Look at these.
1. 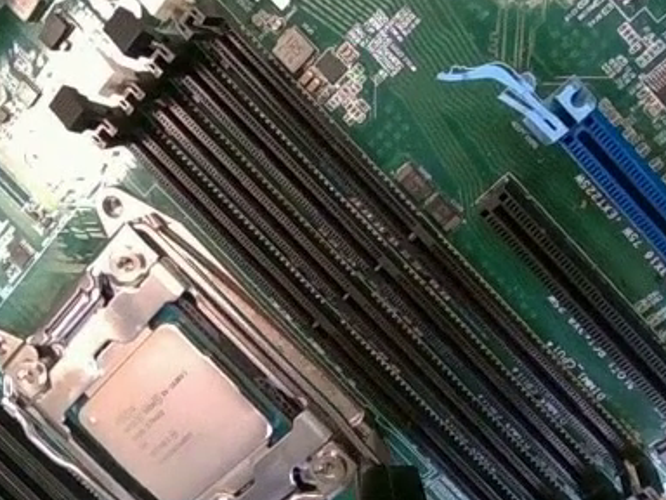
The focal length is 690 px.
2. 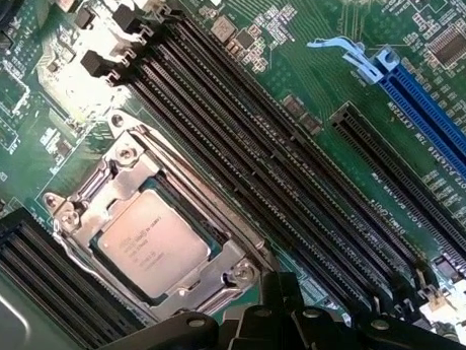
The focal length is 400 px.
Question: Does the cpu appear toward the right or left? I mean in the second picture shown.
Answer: left

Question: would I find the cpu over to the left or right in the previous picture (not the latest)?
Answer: left

